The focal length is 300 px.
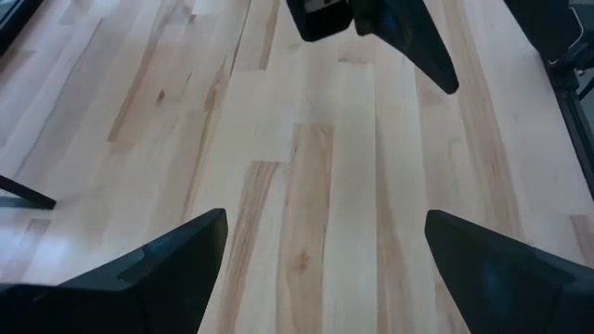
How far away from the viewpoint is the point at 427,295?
243 mm

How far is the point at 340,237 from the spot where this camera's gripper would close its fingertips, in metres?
0.170

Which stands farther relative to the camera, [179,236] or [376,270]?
[376,270]

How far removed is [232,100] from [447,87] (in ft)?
0.846

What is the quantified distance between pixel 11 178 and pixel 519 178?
1.759 ft

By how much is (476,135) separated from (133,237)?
35.7 cm

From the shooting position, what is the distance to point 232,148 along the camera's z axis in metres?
0.327

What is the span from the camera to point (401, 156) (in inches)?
11.90

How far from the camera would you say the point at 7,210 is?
319 millimetres

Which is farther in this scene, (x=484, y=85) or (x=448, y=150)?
(x=484, y=85)

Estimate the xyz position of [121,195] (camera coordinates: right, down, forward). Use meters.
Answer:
(-0.188, 0.027, 0.314)

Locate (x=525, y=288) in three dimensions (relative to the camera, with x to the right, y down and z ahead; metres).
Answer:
(0.050, 0.026, 0.065)

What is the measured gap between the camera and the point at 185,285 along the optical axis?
3.00 inches

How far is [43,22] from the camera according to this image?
467 mm

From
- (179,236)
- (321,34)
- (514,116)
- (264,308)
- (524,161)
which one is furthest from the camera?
(514,116)

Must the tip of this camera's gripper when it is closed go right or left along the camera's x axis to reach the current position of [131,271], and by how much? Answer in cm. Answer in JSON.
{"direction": "left", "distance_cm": 4.5}

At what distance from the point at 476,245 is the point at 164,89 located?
1.274 feet

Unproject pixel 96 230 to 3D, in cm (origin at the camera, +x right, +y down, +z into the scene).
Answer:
(-20.3, 6.1, 29.9)

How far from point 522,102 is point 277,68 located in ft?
0.904

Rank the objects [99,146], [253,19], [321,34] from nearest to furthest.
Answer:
[321,34]
[99,146]
[253,19]

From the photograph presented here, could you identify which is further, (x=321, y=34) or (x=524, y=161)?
(x=524, y=161)

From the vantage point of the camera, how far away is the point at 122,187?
318 millimetres

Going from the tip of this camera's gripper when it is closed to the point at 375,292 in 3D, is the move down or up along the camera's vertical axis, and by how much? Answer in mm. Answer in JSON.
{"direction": "down", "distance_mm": 83}

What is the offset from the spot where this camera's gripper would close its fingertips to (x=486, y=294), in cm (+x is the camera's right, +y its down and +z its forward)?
(3.8, 1.3, -3.3)

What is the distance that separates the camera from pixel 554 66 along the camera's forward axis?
1.037 ft

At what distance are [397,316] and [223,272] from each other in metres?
0.152

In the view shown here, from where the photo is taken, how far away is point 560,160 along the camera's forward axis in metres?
0.283
